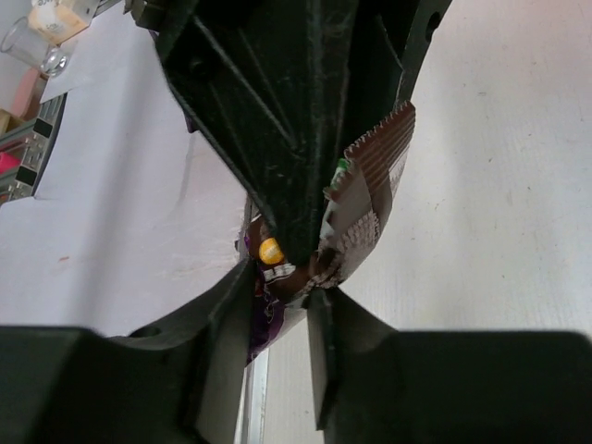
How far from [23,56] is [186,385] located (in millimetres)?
1088

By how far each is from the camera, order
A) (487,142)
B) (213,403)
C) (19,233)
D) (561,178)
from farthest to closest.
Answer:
(19,233) → (487,142) → (561,178) → (213,403)

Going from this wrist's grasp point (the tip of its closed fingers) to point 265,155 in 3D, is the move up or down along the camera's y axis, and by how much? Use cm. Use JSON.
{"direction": "up", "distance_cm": 3.8}

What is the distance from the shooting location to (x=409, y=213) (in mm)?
313

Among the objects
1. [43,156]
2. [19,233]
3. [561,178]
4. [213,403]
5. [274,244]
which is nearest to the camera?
[213,403]

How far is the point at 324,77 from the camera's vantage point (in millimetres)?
91

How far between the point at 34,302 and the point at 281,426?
46.8cm

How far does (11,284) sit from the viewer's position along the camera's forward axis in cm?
60.5

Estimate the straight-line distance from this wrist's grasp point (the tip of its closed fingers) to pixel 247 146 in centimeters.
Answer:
5.8

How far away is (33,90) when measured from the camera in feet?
2.945

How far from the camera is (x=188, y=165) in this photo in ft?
1.578

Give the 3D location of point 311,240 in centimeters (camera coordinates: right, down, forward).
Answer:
(0.4, 0.4, 10.4)

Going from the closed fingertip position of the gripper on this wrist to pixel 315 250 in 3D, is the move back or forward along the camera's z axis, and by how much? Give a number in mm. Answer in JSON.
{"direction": "back", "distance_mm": 43}

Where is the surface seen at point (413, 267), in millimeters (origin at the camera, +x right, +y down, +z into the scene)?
(95, 33, 295)

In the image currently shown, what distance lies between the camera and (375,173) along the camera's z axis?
4.14 inches

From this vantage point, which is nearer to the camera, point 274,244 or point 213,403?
point 213,403

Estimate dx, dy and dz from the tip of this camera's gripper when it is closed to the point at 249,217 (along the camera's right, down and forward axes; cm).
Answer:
(-4.5, -2.7, 24.8)

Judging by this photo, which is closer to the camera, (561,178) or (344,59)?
(344,59)

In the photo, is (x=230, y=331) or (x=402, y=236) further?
(x=402, y=236)

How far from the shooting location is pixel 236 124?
11.0 cm

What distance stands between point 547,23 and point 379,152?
1.055ft

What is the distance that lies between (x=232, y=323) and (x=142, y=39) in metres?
0.751

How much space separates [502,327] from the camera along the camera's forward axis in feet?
0.827

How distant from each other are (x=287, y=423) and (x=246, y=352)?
21.7 centimetres

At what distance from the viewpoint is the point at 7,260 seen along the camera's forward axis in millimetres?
639

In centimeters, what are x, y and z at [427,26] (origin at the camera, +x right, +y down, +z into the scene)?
(4.4, -6.7, 12.0)
